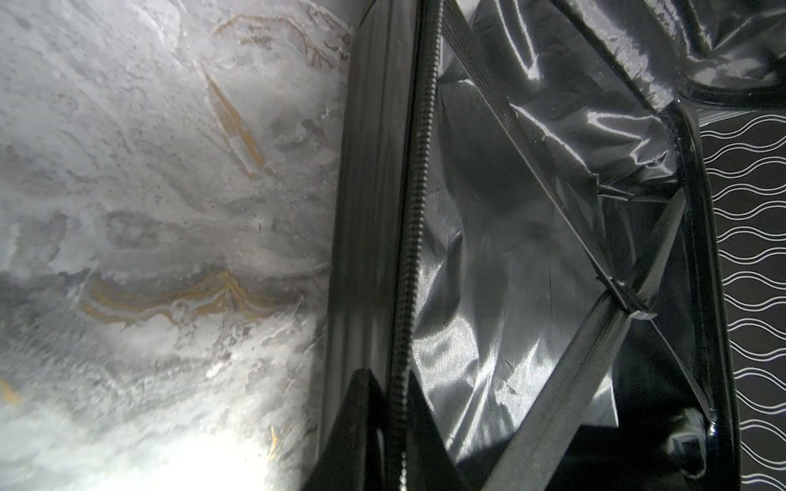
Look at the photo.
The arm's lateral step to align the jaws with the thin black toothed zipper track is 0.2 centimetres right.
